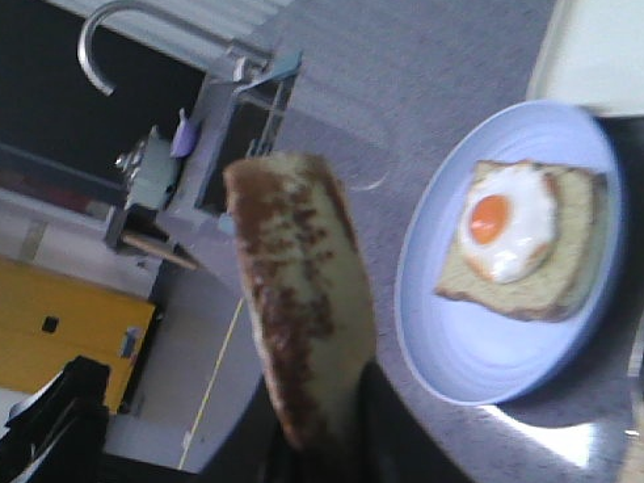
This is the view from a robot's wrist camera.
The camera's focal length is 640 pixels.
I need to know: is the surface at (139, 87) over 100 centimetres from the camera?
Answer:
yes
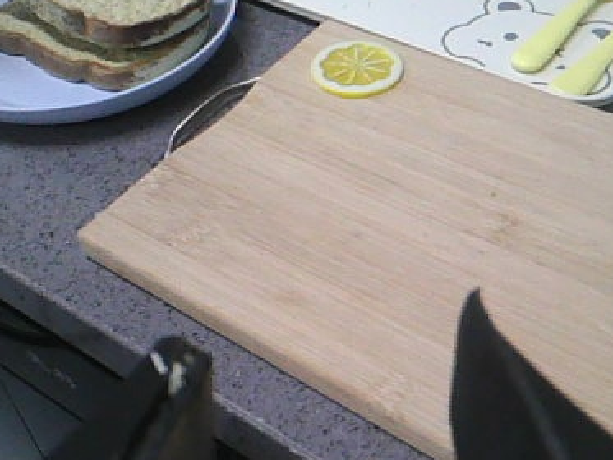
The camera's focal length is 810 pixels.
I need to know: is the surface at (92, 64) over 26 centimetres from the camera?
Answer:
yes
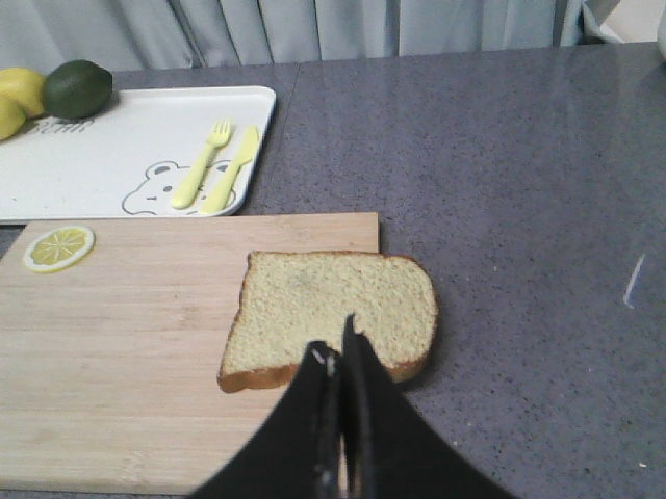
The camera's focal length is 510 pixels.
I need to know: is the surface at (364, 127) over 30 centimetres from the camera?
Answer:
yes
